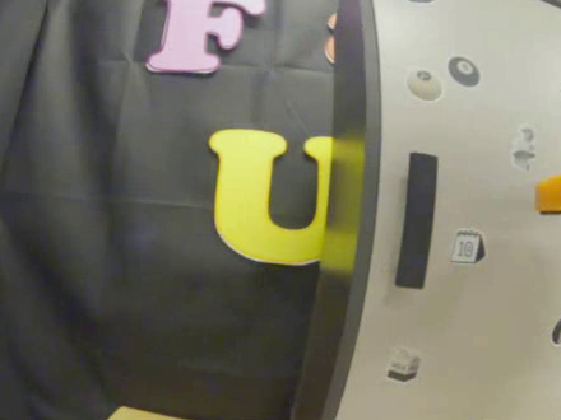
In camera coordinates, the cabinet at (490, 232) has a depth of 416 millimetres.
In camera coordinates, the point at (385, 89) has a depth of 435 millimetres.
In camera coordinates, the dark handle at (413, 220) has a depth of 408 millimetres.
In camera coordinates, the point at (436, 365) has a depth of 406 millimetres.
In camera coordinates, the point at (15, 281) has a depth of 779 millimetres.
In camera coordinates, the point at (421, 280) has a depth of 396 millimetres.
